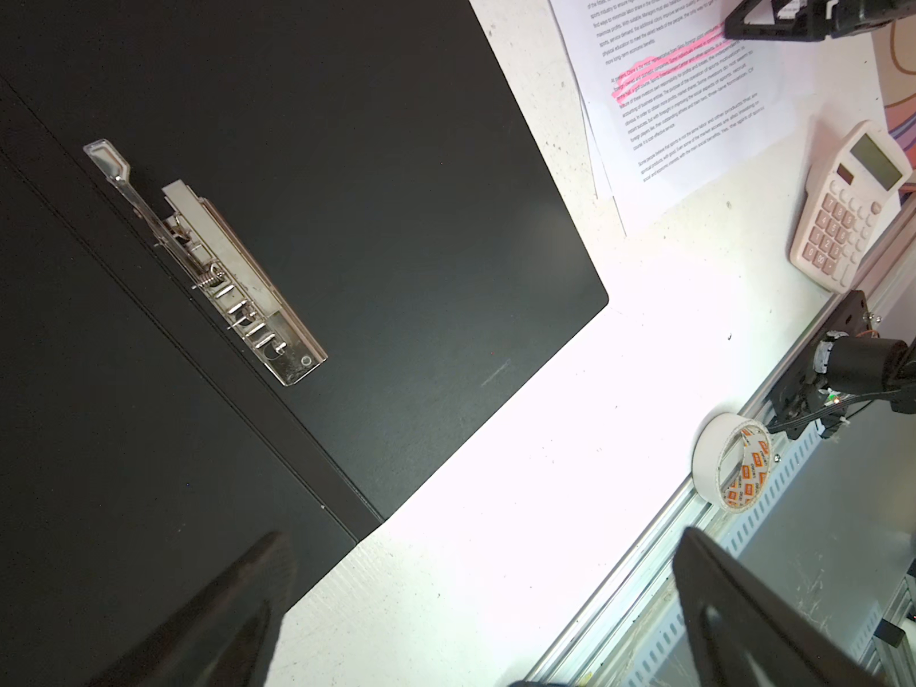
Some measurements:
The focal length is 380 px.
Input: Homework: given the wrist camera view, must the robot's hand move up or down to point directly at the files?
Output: Nudge it up.
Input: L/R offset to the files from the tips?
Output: 19.0 cm to the right or so.
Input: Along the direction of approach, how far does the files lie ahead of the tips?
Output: Close to 32.9 cm.
